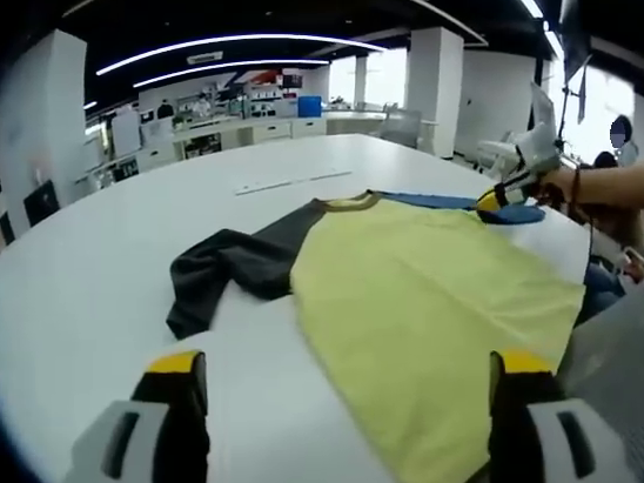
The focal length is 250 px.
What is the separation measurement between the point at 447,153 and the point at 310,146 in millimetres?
4057

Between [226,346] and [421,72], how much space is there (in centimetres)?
481.0

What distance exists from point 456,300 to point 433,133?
4.130m

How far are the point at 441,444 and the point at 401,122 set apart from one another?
306.8 cm

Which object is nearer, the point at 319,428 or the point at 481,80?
the point at 319,428

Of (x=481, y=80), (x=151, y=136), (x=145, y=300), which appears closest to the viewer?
(x=145, y=300)

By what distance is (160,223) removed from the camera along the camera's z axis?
41.8 cm

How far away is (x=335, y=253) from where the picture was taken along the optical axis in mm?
313

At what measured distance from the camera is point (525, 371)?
0.060m

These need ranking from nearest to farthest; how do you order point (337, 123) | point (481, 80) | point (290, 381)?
point (290, 381) < point (337, 123) < point (481, 80)

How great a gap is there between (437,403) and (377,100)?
20.015ft

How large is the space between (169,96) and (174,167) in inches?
226.49

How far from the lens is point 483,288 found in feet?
0.813

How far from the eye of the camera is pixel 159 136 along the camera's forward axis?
176.5 centimetres

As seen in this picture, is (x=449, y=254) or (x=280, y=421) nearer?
(x=280, y=421)

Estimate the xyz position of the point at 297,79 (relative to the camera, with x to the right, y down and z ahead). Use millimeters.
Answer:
(-596, -3472, 4494)

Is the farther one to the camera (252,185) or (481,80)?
(481,80)

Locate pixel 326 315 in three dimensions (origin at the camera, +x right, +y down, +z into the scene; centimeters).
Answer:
(0.3, 7.0, 22.8)

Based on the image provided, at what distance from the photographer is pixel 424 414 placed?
5.44 inches

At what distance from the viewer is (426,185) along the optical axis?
22.23 inches

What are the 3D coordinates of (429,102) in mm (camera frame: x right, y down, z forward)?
(1789, -2440, 3524)

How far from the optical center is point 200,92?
472.2cm

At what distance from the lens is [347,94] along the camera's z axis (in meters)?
5.490
